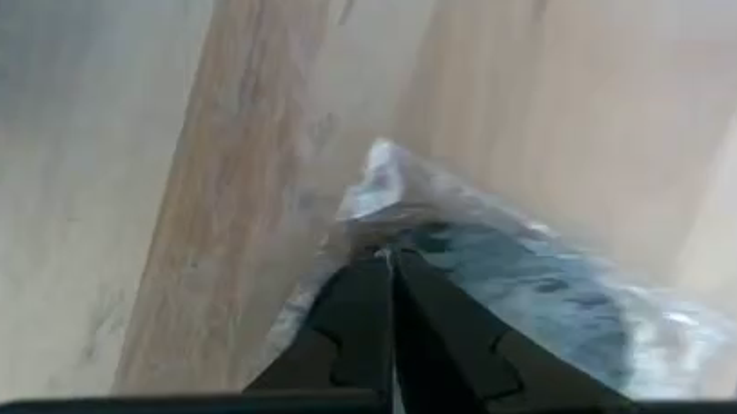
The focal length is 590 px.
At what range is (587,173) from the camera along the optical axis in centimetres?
15.5

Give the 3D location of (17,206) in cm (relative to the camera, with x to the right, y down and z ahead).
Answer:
(-7.4, 0.0, 11.9)

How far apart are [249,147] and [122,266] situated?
0.038 metres

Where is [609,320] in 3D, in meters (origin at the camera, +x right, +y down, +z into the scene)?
(0.065, 0.030, 0.165)

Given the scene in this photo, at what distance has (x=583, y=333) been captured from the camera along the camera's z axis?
16.1cm

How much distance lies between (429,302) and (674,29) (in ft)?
0.369

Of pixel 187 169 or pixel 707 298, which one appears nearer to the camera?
pixel 187 169

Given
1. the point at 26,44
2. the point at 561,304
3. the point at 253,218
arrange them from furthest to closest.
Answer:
1. the point at 561,304
2. the point at 253,218
3. the point at 26,44

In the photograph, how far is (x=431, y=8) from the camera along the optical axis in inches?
5.19

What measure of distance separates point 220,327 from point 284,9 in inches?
2.92

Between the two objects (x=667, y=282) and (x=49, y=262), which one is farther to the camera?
(x=667, y=282)

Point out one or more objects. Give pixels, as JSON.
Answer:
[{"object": "bagged mesh puff", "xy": [510, 282]}]

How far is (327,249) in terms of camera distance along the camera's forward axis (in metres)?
0.140

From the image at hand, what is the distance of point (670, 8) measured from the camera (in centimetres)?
14.9

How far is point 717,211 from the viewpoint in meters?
0.171

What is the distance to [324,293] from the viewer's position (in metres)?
0.140

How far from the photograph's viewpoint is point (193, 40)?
0.392ft

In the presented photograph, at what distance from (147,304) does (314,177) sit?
0.048 metres
